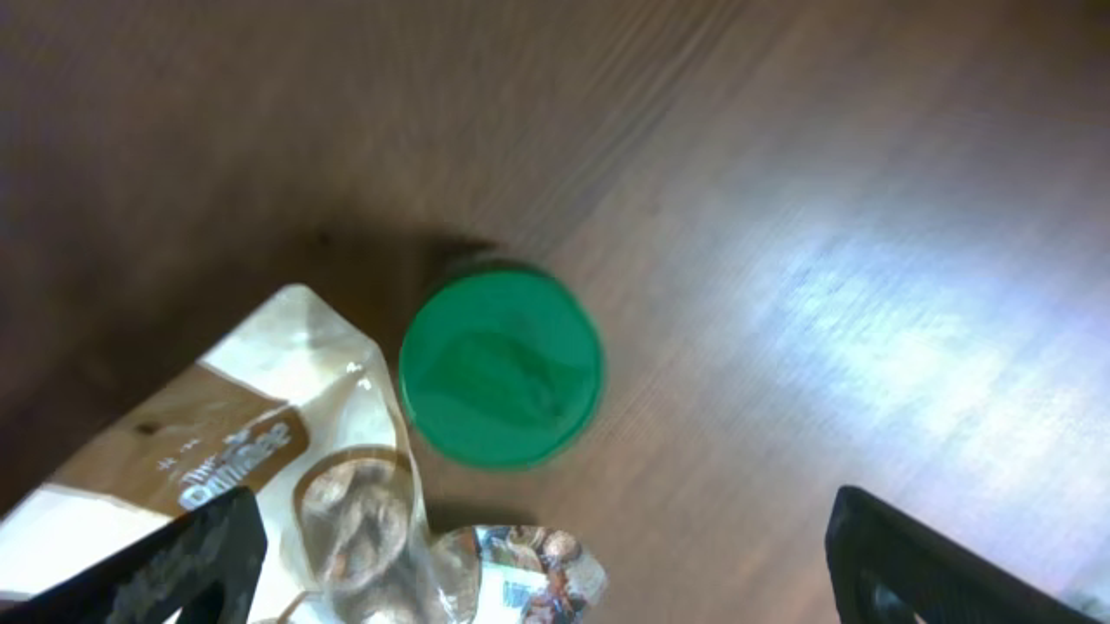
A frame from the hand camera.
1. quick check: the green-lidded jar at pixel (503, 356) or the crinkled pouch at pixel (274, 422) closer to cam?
The green-lidded jar
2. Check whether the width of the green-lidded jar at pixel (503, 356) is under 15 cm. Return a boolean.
True
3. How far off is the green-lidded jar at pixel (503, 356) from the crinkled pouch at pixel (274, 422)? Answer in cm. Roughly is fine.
11 cm
